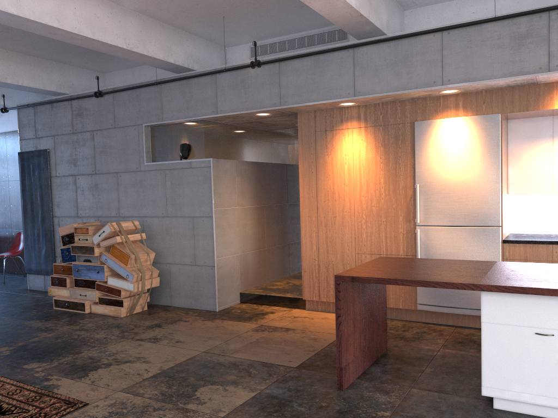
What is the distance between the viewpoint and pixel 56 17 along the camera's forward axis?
5114 millimetres

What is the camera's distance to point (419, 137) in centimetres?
572

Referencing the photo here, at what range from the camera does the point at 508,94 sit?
207 inches

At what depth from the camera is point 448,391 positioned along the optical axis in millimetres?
3899

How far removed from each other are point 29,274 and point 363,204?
6.48 meters

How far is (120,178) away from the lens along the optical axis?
7.54 m

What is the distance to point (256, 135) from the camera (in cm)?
798

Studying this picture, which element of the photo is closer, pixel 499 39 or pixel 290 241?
pixel 499 39

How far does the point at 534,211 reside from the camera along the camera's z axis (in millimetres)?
5922

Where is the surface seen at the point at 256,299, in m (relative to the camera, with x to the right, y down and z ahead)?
(-0.64, 1.18, 7.11)

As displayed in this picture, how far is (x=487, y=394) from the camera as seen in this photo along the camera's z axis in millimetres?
3543

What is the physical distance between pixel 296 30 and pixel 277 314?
404 centimetres

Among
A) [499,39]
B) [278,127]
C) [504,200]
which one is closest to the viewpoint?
[499,39]

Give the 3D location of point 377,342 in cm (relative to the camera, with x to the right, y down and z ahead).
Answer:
(76, 119, 469)

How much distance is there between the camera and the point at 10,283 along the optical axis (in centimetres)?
956

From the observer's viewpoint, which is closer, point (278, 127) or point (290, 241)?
point (278, 127)

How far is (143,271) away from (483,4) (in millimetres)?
5545

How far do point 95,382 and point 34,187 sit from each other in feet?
18.1

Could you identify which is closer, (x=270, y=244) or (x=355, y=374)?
(x=355, y=374)

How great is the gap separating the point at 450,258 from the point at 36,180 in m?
7.11

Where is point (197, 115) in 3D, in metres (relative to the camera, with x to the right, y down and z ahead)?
(-1.42, -1.46, 6.73)

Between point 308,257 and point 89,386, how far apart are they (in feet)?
10.5

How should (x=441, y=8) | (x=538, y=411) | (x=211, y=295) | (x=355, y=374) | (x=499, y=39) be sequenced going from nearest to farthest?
(x=538, y=411), (x=355, y=374), (x=499, y=39), (x=441, y=8), (x=211, y=295)
